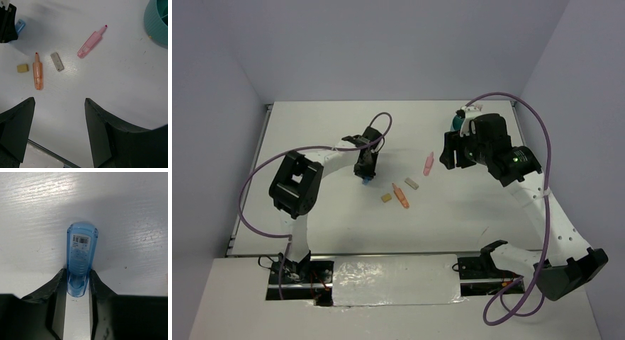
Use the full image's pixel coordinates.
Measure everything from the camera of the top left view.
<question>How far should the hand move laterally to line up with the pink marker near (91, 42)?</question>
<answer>right by 7.9cm</answer>
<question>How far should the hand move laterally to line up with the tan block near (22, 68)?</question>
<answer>left by 12.4cm</answer>
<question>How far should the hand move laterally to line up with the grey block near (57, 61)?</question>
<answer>left by 1.6cm</answer>
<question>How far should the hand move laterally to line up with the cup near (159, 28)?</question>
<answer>right by 21.2cm</answer>
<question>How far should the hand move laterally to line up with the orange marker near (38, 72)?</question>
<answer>left by 7.3cm</answer>
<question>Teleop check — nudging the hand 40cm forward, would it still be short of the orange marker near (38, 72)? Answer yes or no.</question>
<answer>no</answer>
